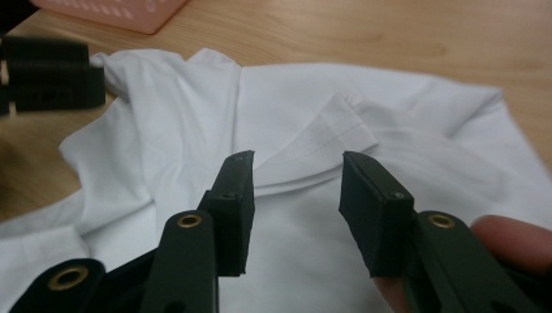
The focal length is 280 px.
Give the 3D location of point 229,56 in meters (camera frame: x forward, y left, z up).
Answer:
(0.219, 0.035, 0.077)

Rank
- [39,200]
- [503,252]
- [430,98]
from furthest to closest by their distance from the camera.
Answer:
[39,200] → [430,98] → [503,252]

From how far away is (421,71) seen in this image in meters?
0.179

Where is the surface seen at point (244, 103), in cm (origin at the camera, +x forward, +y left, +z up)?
(18.6, 2.1, 3.4)

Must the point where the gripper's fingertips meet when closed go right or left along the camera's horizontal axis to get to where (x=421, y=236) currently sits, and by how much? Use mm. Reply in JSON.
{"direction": "right", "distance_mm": 25}

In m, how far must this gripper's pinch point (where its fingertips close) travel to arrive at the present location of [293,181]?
0.038

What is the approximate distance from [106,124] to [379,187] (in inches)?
7.73

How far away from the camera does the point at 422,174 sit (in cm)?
13.0

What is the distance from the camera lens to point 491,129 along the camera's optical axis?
0.150 metres

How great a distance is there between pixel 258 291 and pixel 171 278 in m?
0.088

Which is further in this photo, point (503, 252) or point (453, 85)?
point (453, 85)

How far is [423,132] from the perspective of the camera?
0.479ft

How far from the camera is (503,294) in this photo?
4.8cm

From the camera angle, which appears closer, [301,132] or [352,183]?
[352,183]

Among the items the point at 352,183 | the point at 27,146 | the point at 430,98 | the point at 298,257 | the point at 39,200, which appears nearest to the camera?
the point at 352,183

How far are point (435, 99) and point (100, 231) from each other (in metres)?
0.207

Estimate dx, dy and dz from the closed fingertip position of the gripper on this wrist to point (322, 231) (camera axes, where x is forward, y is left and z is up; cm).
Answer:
(2.7, -1.4, -3.0)

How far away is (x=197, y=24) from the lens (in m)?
0.251

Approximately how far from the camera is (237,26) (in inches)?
9.36

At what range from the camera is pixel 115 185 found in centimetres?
17.1

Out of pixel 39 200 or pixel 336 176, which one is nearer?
pixel 336 176

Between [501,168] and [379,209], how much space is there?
0.110m

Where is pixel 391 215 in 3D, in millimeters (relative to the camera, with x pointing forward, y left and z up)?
(70, -29, -15)

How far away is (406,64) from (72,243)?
226 mm

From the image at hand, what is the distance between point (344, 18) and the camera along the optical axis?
0.716ft

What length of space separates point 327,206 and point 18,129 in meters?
0.247

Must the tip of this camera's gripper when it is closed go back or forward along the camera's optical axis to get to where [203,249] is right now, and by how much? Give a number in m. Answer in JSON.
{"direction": "back", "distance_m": 0.052}
